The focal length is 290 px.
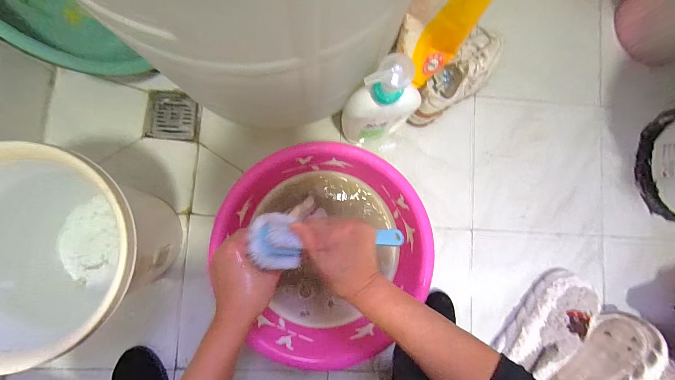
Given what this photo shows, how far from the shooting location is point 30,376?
0.541 metres

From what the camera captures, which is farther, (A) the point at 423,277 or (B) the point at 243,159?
(B) the point at 243,159

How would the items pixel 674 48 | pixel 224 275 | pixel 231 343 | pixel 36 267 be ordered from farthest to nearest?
pixel 674 48
pixel 36 267
pixel 224 275
pixel 231 343

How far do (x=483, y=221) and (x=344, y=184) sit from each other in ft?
1.055

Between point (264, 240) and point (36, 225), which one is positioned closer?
point (264, 240)

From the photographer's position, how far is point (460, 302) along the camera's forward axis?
2.016 ft

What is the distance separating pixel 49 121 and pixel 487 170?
906mm

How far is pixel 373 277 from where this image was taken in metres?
0.345

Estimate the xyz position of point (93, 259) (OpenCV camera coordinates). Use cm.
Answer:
(-41.7, 11.8, 49.5)

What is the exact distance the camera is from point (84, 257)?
1.599 feet

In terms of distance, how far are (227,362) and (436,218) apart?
0.485m

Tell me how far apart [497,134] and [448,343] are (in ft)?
1.686

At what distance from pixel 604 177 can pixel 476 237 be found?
0.327 meters

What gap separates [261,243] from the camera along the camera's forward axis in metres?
0.312

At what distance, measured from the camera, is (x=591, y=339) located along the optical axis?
23.07 inches

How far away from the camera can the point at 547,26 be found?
66.8 centimetres

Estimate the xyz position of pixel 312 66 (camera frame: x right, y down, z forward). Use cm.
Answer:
(-2.7, -13.3, 31.1)

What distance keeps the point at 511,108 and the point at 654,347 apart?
1.716ft

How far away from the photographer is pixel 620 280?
25.21 inches

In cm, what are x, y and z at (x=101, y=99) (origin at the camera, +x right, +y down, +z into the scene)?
(-48.1, -18.4, 59.1)

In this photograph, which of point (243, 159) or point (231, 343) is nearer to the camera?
point (231, 343)

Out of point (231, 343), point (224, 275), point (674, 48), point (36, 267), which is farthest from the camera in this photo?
point (674, 48)

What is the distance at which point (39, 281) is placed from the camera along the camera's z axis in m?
0.437
